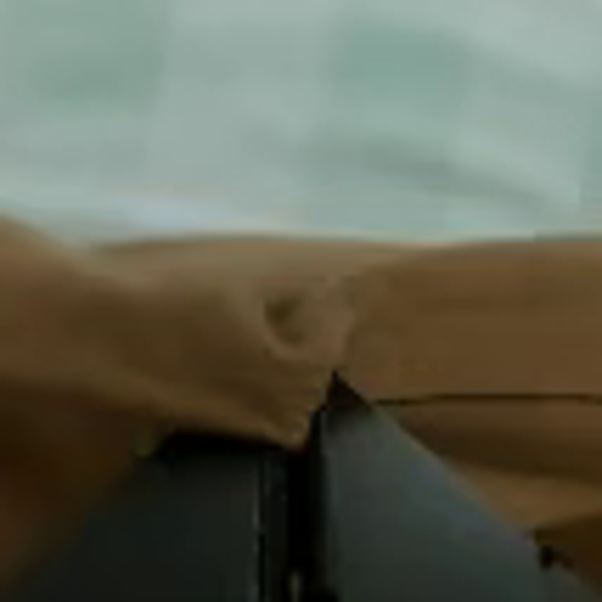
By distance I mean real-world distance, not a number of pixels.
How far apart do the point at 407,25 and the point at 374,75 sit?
1.6 centimetres

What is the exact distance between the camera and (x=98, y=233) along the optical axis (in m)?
0.294

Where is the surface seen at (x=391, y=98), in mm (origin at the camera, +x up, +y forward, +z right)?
(49, 323, 22)

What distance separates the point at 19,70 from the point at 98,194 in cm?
3.1

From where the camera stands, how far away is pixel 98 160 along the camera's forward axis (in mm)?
293

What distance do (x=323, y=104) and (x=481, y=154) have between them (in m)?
0.045

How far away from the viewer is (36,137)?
0.941 feet

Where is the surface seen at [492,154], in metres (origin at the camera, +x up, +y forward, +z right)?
(0.037, 0.337, 0.048)

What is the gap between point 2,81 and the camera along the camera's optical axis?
282 mm

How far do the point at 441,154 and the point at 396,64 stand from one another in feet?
0.082

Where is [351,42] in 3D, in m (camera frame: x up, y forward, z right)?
(0.061, 0.318, 0.012)

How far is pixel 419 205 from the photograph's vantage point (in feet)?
1.079

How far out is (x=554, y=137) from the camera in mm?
345

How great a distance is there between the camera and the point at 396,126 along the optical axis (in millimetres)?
325

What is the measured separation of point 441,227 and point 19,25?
0.372 feet

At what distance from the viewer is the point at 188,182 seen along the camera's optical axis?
302mm

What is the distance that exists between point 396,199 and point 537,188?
42 mm

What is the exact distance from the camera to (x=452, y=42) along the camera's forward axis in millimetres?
330
